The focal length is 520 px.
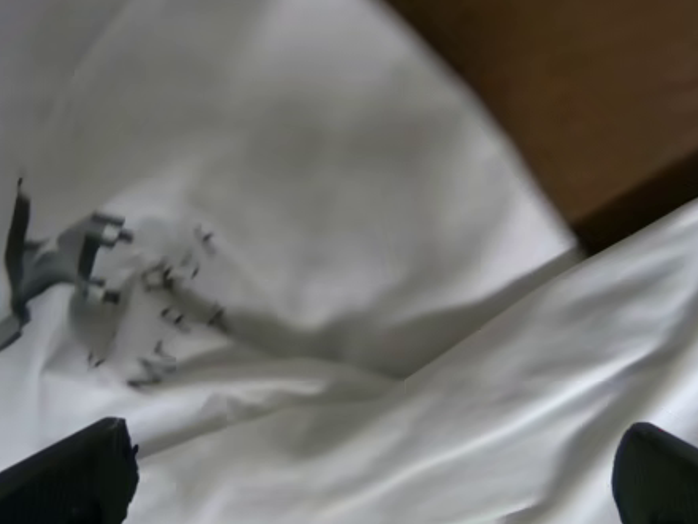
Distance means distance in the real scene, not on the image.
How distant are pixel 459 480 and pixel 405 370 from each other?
0.045 m

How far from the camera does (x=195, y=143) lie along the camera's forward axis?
216 millimetres

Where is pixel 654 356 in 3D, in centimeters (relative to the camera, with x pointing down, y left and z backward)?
(2.9, -9.5, -15.5)

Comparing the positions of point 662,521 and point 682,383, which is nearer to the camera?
point 662,521

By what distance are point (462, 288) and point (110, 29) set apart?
184 millimetres

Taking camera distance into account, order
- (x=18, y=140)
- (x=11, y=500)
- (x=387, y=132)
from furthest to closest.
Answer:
(x=18, y=140)
(x=387, y=132)
(x=11, y=500)

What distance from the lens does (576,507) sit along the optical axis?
0.573ft

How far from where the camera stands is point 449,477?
192 mm

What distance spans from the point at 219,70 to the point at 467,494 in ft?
0.619

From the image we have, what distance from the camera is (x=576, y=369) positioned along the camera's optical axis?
0.166 m

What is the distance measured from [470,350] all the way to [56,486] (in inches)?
5.36

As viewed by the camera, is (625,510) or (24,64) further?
(24,64)

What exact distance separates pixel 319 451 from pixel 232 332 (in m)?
0.063

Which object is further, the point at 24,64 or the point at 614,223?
the point at 24,64

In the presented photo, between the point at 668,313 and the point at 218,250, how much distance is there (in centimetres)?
17.1

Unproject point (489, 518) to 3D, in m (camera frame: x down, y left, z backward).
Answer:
(0.096, -0.053, -0.191)

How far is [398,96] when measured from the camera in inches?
6.84

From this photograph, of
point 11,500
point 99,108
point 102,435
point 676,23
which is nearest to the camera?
point 11,500

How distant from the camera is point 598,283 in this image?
15.7 cm

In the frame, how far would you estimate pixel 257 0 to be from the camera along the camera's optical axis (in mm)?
189

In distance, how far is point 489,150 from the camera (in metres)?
0.164

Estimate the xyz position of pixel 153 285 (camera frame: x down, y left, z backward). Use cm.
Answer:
(1.0, 8.7, -23.4)

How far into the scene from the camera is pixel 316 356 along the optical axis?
21.4 centimetres
